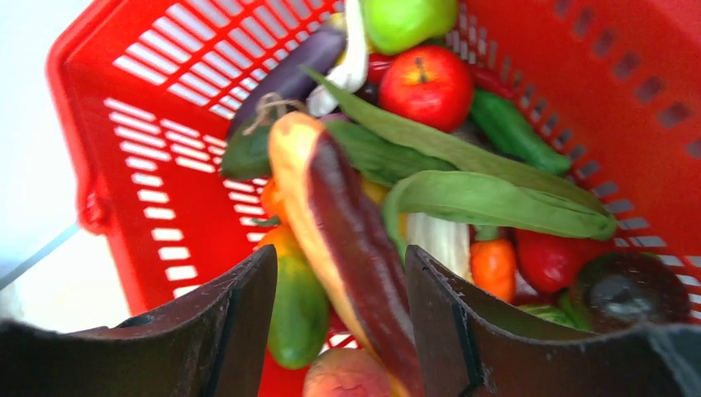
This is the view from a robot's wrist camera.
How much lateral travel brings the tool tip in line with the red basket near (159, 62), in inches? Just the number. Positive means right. -6.4
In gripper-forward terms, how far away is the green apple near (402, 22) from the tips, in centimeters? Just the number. 20.4
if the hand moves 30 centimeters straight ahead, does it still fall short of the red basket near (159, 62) nope
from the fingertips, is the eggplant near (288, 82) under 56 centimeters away yep
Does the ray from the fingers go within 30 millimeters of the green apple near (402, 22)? nope
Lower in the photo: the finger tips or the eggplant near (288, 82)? the finger tips
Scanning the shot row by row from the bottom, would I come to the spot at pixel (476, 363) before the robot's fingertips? yep
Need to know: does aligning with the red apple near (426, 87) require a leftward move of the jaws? nope
